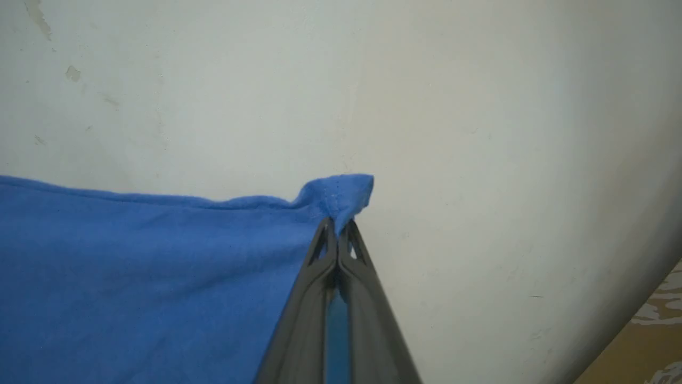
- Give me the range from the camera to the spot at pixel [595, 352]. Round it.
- Approximately 24in.
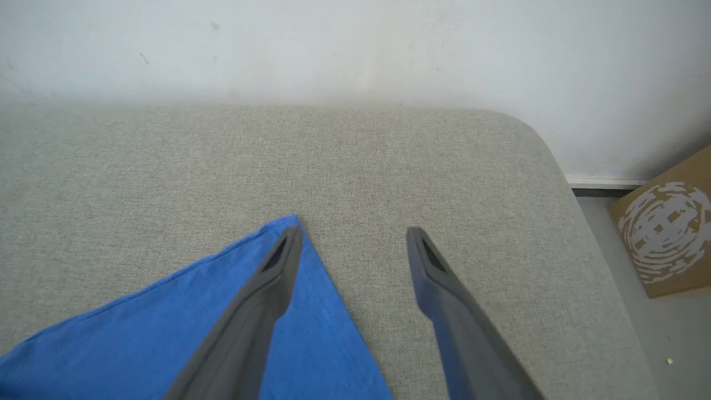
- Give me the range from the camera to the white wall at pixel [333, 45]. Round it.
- Approximately 15in.
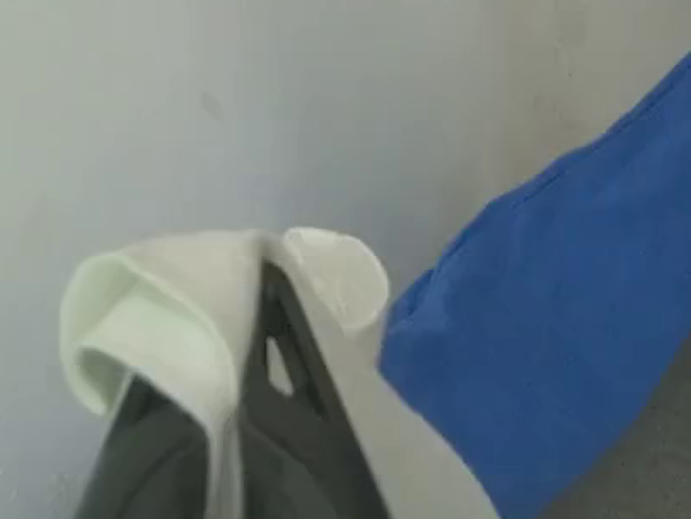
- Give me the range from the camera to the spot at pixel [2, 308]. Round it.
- Approximately 12in.
